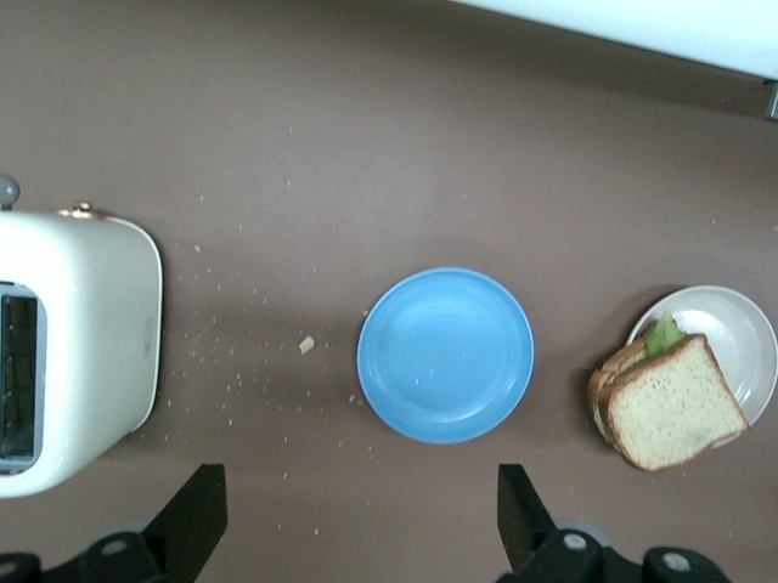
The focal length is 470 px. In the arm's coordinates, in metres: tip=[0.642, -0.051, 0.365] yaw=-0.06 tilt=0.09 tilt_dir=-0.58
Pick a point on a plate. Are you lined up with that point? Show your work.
Plate: at (446, 346)
Where the gripper would land: (358, 309)
Gap right in the image ≈ 0.098 m
Gap up in the image ≈ -0.044 m
Image right, in the arm's axes = (cos(yaw), sin(yaw)) = (cos(-0.06), sin(-0.06)) = (0.998, -0.060)
Image up, in the arm's axes = (-sin(yaw), cos(yaw)) = (0.060, 0.998)
Move = gap right × image right + gap up × image up = 0.098 × (0.998, -0.060) + (-0.044) × (0.060, 0.998) = (0.095, -0.050) m
Target = tip + move = (0.642, -0.051) + (0.095, -0.050) = (0.737, -0.101) m
Length of the move = √(0.095² + (-0.050)²) = 0.107 m
Lined up (within 0.02 m)? 0.107 ≥ 0.02, so no
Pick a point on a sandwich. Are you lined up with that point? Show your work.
Sandwich: at (663, 403)
Where the gripper would land: (358, 309)
Gap right in the image ≈ 0.314 m
Gap up in the image ≈ -0.097 m
Image right, in the arm's axes = (cos(yaw), sin(yaw)) = (cos(-0.06), sin(-0.06)) = (0.998, -0.060)
Image up, in the arm's axes = (-sin(yaw), cos(yaw)) = (0.060, 0.998)
Move = gap right × image right + gap up × image up = 0.314 × (0.998, -0.060) + (-0.097) × (0.060, 0.998) = (0.308, -0.116) m
Target = tip + move = (0.642, -0.051) + (0.308, -0.116) = (0.950, -0.167) m
Length of the move = √(0.308² + (-0.116)²) = 0.329 m
Lined up (within 0.02 m)? 0.329 ≥ 0.02, so no
